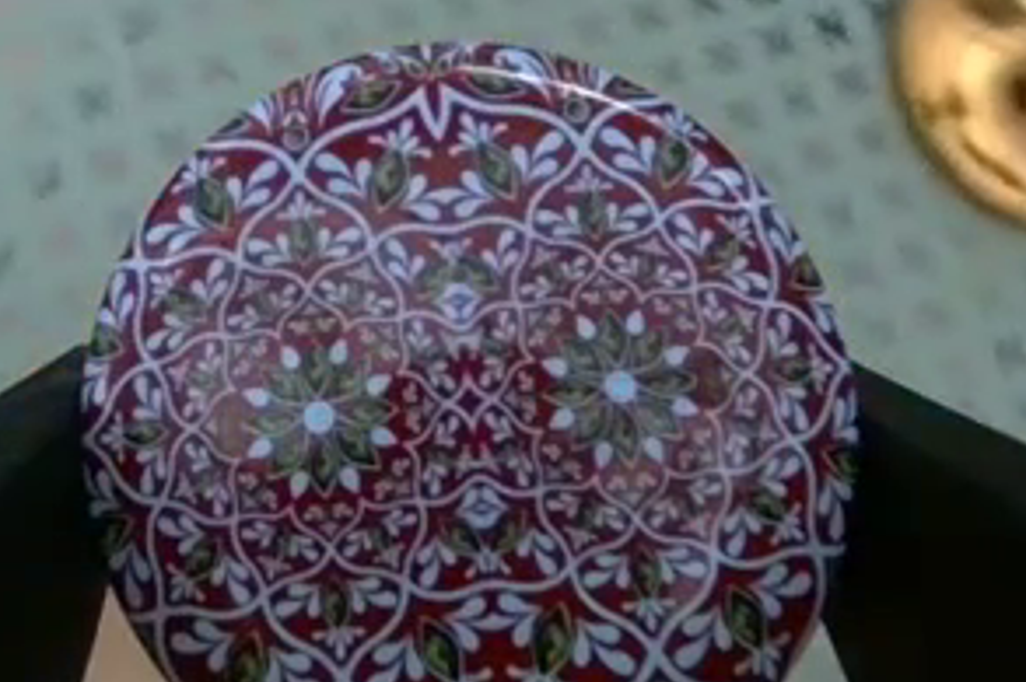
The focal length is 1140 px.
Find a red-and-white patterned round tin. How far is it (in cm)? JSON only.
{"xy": [474, 410], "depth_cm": 8.4}
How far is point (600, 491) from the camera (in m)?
0.083
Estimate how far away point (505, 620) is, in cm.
8.3
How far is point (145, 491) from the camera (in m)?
0.086
